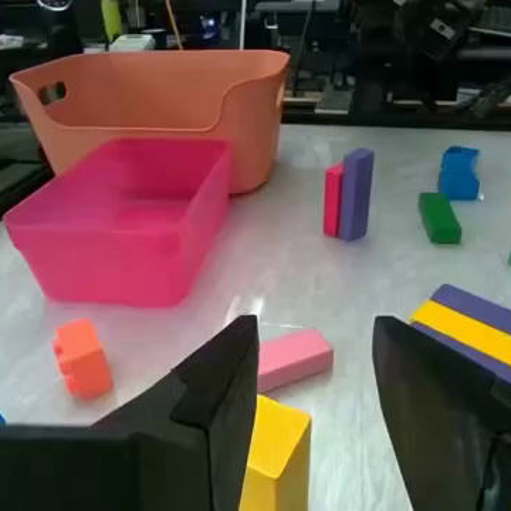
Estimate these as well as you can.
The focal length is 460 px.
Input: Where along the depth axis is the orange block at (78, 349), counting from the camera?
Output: 25.1 centimetres
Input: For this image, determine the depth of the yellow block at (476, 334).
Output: 27.8 centimetres
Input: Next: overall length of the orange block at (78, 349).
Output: 4.4 centimetres
